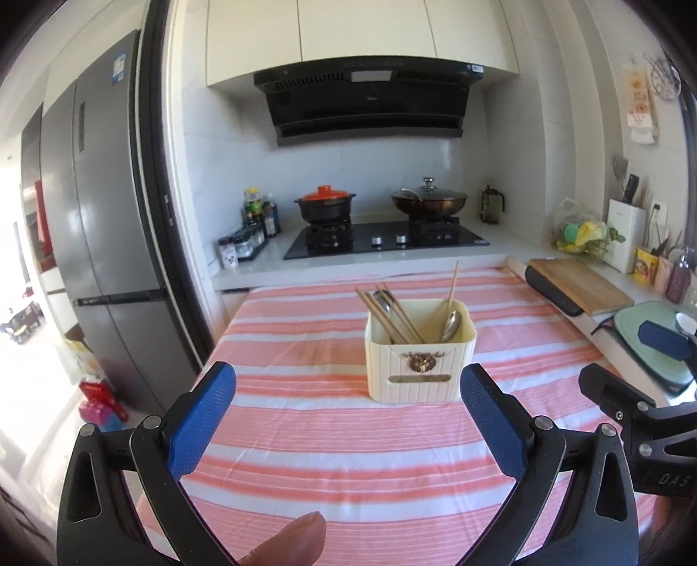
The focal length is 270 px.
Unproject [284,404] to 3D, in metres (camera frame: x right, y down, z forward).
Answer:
(-0.104, 0.196, 0.414)

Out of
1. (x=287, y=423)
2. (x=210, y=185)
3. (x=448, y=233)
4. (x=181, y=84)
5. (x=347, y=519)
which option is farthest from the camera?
(x=448, y=233)

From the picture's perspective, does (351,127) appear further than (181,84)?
Yes

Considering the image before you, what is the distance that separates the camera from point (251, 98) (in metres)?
1.021

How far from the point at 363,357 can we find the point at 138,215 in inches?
32.95

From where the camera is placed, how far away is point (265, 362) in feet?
1.696

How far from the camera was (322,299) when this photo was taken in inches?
29.21

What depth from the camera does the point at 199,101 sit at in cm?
68.6

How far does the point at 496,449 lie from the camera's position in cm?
7.0

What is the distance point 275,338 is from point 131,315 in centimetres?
77.8

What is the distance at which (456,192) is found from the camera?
98.6cm

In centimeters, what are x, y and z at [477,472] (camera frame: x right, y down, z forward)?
(17.4, 24.5, 26.4)

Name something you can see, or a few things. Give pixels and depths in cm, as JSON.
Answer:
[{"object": "cream ribbed utensil holder", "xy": [419, 368], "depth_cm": 35.8}, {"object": "stove", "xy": [384, 240], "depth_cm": 100.1}]

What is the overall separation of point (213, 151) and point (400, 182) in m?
0.875

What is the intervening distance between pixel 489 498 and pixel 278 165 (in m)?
1.418

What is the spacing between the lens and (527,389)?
14.45 inches

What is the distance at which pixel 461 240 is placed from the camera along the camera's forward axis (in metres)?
0.951
